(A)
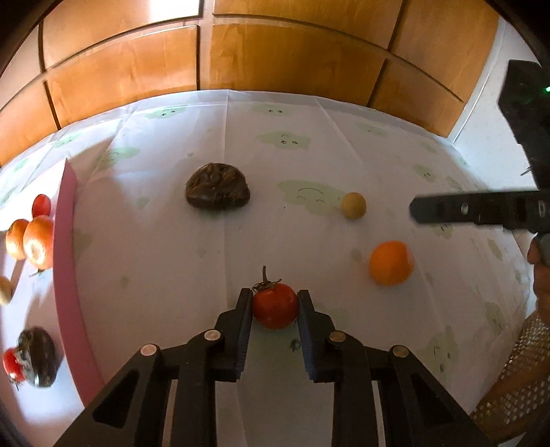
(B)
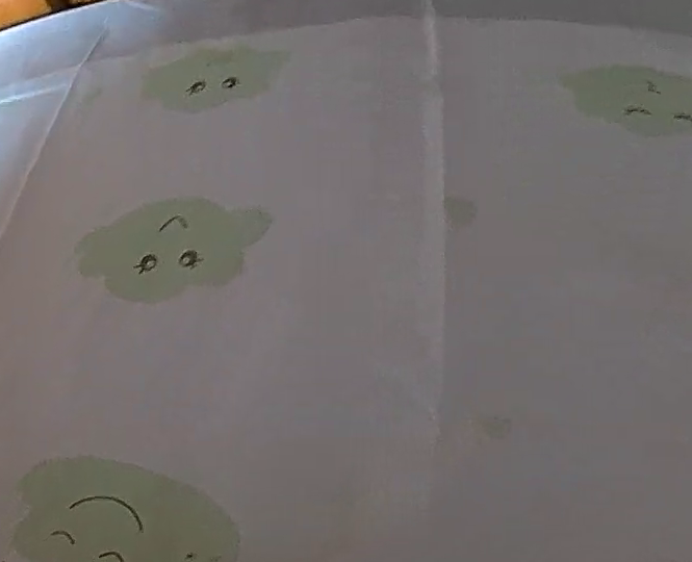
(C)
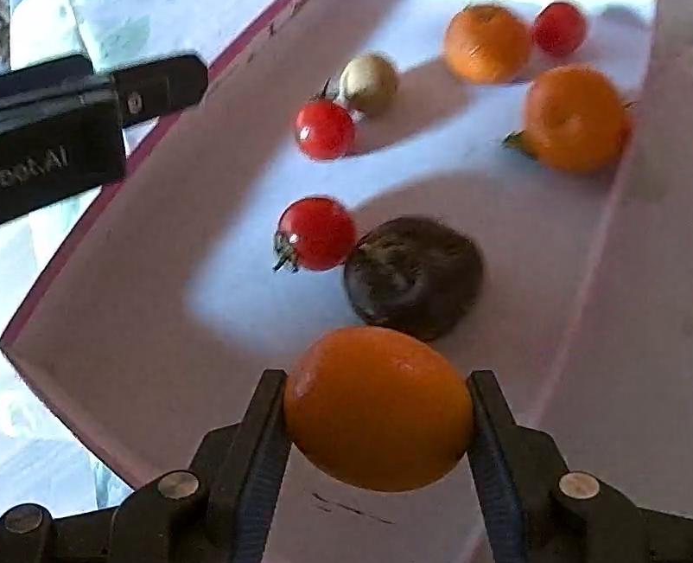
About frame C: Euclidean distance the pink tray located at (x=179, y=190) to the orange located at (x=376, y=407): 17.2cm.
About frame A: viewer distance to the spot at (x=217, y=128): 23.1cm.
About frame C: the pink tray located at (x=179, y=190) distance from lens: 23.6cm.
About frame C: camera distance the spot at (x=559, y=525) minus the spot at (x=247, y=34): -17.2cm.
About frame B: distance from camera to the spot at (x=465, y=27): 25.9cm.
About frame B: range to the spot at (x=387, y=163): 21.7cm.
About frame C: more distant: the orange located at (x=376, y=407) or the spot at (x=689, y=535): The orange located at (x=376, y=407).
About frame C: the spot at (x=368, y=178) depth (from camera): 21.4cm.
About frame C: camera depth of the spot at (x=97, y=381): 19.7cm.
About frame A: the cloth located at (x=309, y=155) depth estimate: 22.6cm.
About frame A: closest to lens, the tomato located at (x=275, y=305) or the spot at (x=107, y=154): The tomato located at (x=275, y=305).
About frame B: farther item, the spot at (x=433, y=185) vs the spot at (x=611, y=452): The spot at (x=433, y=185).
